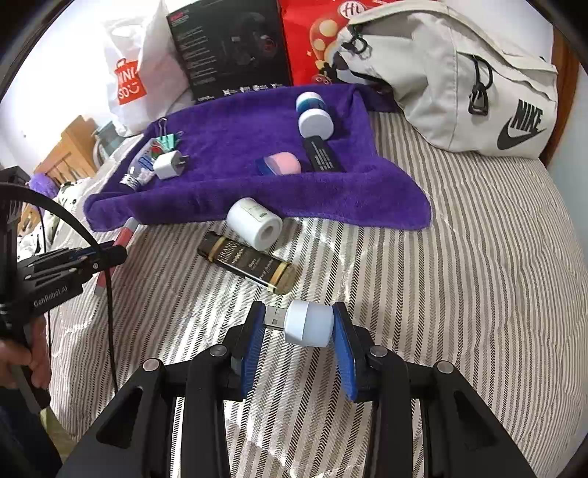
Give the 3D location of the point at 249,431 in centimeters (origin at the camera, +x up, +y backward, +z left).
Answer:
(-11.0, -10.2, 3.0)

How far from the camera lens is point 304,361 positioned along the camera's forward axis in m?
0.12

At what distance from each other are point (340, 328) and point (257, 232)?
85 millimetres

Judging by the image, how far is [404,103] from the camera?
211mm

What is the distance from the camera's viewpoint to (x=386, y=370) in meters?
0.06

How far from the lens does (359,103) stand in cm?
21.1

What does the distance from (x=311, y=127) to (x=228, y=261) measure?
157 millimetres

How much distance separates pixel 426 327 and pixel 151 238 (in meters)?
0.25

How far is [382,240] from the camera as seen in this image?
0.520 ft

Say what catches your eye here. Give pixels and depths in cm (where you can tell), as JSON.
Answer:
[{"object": "grey backpack", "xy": [459, 81]}, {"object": "pink-and-blue case", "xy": [279, 164], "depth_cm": 18.4}, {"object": "dark tube", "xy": [246, 267], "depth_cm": 15.2}, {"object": "white cylinder", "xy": [254, 223], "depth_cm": 14.9}, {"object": "black stick", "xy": [323, 154], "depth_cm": 19.4}, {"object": "small white USB light", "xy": [305, 324], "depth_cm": 9.9}]

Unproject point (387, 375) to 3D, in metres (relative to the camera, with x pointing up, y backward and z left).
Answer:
(-0.040, -0.060, -0.028)

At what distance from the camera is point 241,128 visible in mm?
267

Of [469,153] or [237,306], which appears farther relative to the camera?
[469,153]

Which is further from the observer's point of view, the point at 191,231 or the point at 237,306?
the point at 191,231

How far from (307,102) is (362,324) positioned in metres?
0.23

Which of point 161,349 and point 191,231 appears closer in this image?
point 161,349

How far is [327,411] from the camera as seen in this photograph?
106mm

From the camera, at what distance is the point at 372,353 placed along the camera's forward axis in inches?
2.82
